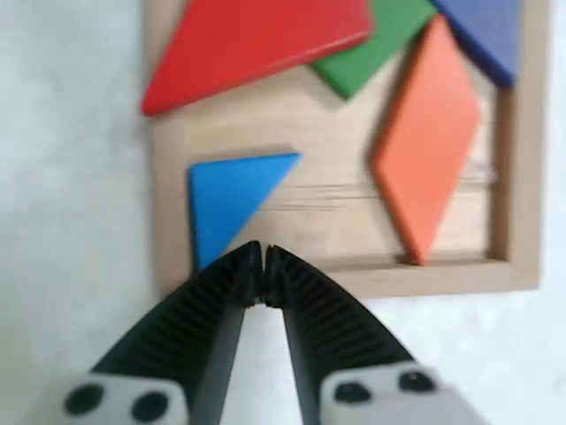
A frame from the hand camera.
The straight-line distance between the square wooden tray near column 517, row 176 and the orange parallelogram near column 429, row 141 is 3.2 centimetres.
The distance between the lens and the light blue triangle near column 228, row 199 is 13.2 centimetres.
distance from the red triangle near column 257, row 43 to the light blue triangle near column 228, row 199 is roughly 5.0 centimetres
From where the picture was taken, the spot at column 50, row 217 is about 14.1 centimetres away.
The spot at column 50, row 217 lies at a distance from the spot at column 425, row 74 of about 13.6 centimetres.
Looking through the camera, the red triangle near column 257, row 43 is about 12.3 centimetres away.
